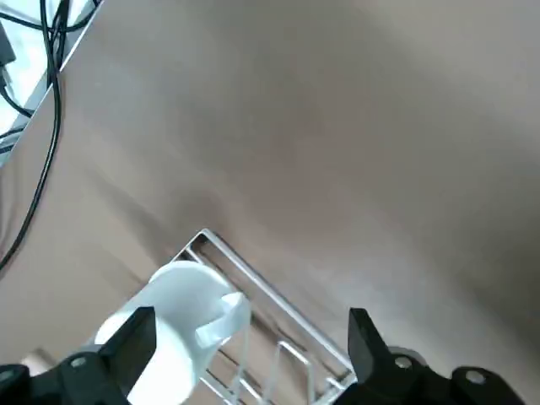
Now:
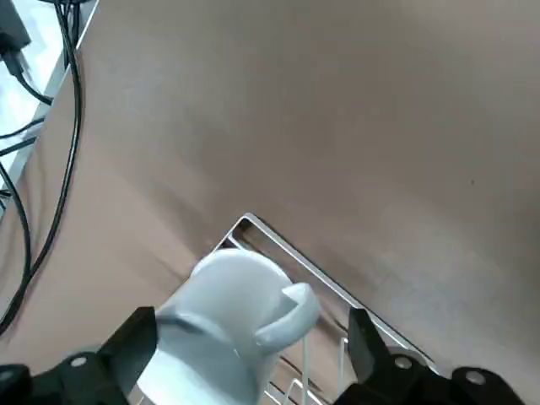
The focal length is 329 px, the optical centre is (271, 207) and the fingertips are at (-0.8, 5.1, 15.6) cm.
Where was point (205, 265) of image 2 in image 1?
[162, 272]
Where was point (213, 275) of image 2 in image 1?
[168, 281]
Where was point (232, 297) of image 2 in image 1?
[183, 301]
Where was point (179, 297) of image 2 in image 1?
[137, 300]
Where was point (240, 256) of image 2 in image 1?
[191, 267]
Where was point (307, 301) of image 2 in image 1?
[239, 306]
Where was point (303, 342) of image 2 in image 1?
[245, 342]
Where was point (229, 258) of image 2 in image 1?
[183, 268]
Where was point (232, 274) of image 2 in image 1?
[184, 281]
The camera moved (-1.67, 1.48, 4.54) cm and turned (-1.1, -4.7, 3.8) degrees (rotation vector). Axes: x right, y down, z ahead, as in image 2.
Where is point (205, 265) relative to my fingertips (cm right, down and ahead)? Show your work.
Match in image 1: (162, 272)
Lens distortion: small
Without the rotation = (162, 272) rotated by (1.1, 4.7, -3.8) degrees = (196, 270)
Parallax in x = 196 - 205 = -9 px, too small to triangulate
Estimated depth ≈ 19.2 cm
Right of the camera = (x - centre x) × depth / focal length = (205 - 271) × 19.2 / 329 = -3.9 cm
Down from the camera = (y - centre y) × depth / focal length = (265 - 207) × 19.2 / 329 = 3.4 cm
From the fingertips = (right, down, depth) - fingertips = (-3.9, 3.4, 19.2) - (-0.8, 5.1, 15.6) = (-3.1, -1.7, 3.6) cm
Is that point where the fingertips would close? no
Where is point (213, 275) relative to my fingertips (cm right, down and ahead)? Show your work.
Match in image 1: (168, 281)
Lens distortion: small, but there's too little parallax to triangulate reliably
Estimated depth ≈ 17.6 cm
Right of the camera = (x - centre x) × depth / focal length = (213 - 271) × 17.6 / 329 = -3.1 cm
Down from the camera = (y - centre y) × depth / focal length = (275 - 207) × 17.6 / 329 = 3.6 cm
From the fingertips = (right, down, depth) - fingertips = (-3.1, 3.6, 17.6) - (-0.8, 5.1, 15.6) = (-2.3, -1.5, 2.0) cm
Is that point where the fingertips would close? no
